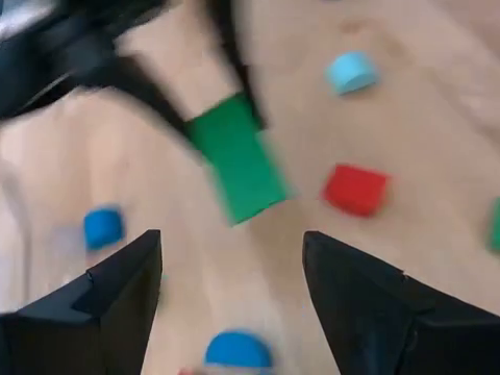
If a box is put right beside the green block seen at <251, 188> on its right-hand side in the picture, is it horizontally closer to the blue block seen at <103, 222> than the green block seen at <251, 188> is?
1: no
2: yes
1
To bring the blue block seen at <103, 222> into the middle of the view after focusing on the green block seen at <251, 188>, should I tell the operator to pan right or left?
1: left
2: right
1
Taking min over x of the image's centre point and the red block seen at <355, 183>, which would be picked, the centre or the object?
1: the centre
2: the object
1
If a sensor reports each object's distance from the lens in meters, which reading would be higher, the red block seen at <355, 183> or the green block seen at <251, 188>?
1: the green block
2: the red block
2
